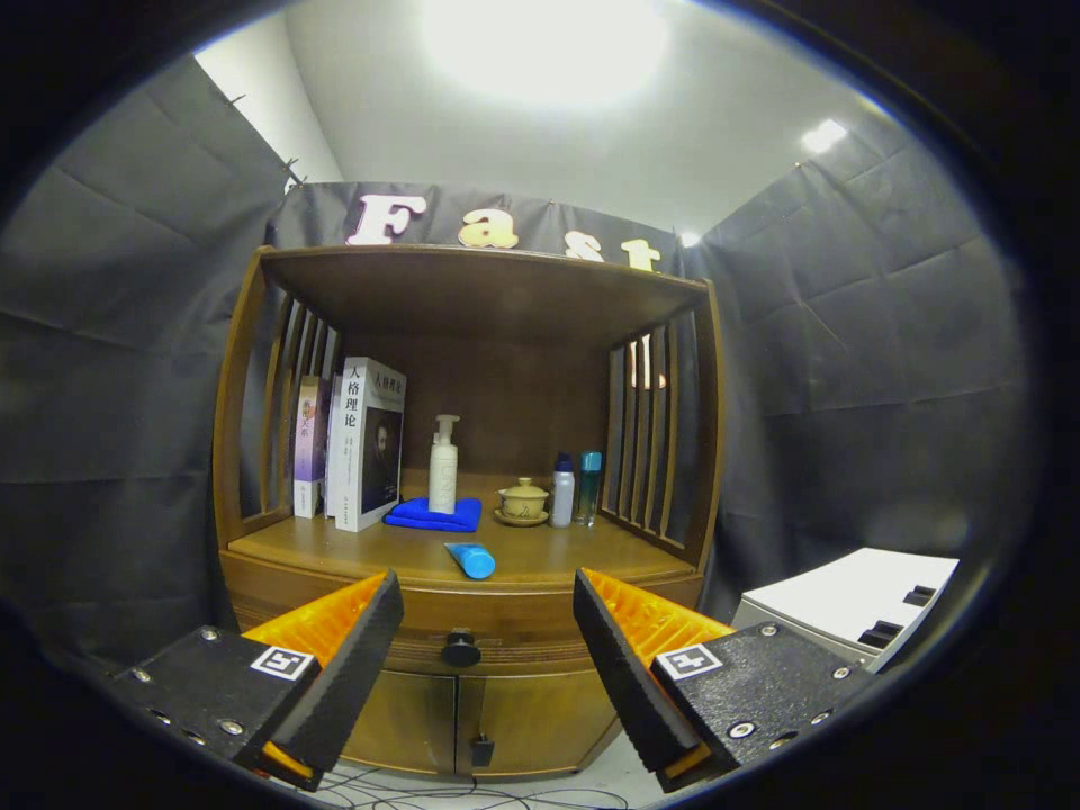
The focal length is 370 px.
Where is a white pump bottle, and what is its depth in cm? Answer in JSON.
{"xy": [444, 451], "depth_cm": 58.6}
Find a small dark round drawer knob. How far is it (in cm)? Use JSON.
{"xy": [459, 654], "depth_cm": 27.5}
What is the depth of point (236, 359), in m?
0.333
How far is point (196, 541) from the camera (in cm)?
70.8
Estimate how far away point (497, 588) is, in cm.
32.5
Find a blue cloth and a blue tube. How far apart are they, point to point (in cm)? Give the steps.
Blue cloth: at (410, 513), depth ≈ 52.7 cm
Blue tube: at (469, 555), depth ≈ 34.4 cm
Gap across the image ≈ 9.9 cm
Depth gap = 52.7 - 34.4 = 18.3 cm
Distance = sqrt(gap across the image^2 + depth gap^2) = sqrt(9.9^2 + 18.3^2) = 20.8 cm
